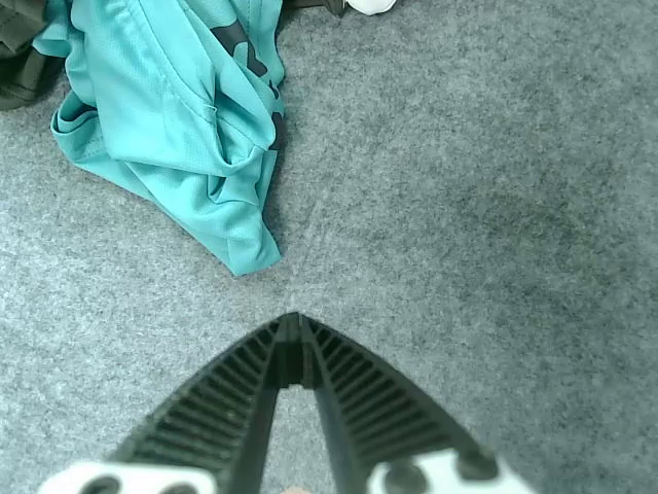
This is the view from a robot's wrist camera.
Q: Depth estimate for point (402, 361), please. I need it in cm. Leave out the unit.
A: 26.9
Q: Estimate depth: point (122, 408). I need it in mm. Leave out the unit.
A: 276
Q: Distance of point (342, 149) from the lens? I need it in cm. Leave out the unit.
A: 26.9
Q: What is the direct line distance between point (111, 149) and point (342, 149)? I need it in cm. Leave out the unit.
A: 12.5
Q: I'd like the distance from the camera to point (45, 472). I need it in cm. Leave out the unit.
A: 27.7
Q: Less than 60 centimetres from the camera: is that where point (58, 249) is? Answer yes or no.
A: Yes
